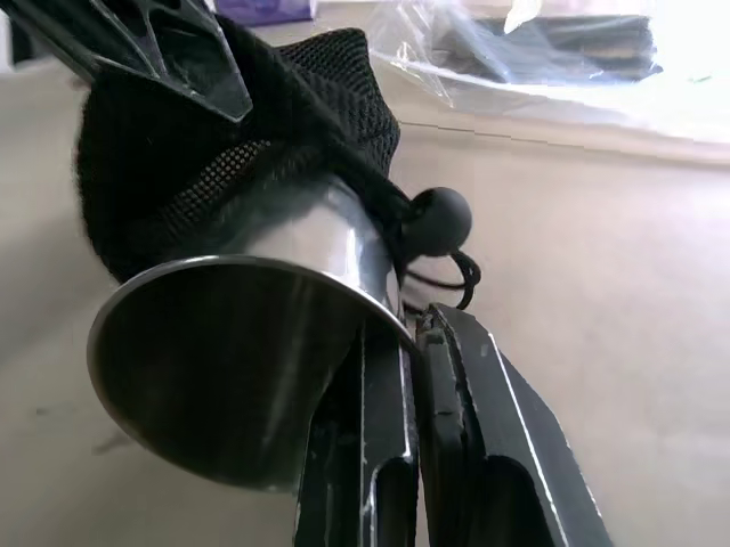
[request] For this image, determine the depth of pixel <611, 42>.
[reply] About 272 mm.
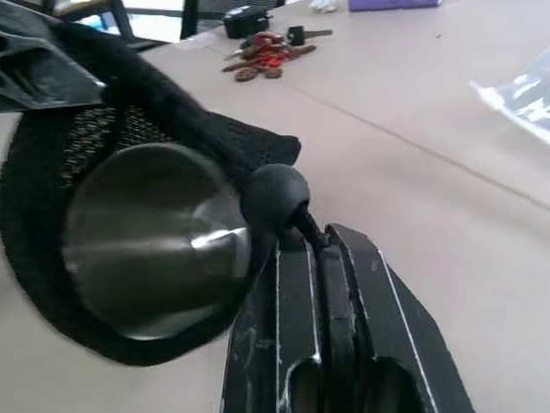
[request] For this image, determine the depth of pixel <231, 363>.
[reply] About 59 mm.
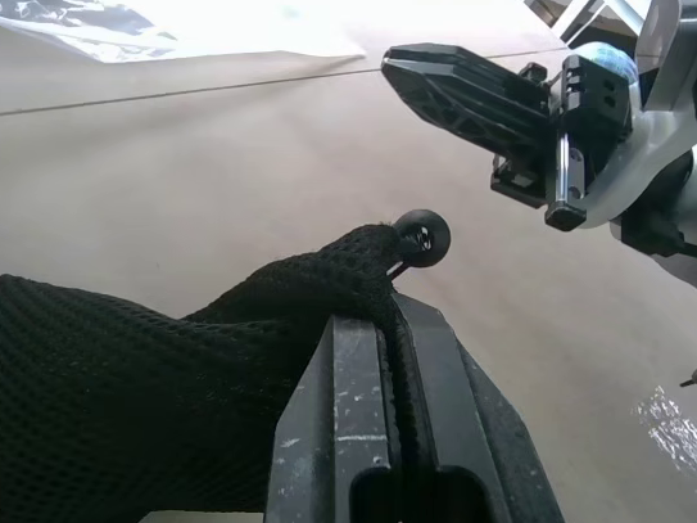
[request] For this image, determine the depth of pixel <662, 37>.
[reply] About 174 mm.
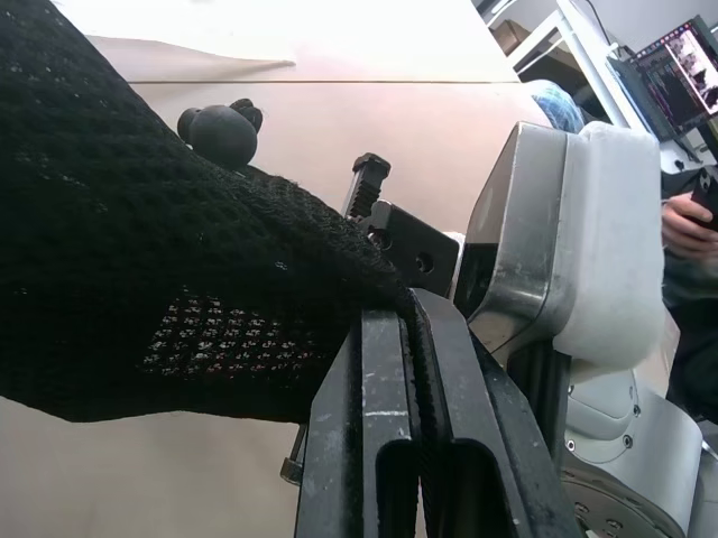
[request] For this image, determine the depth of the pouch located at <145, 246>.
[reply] About 75 mm.
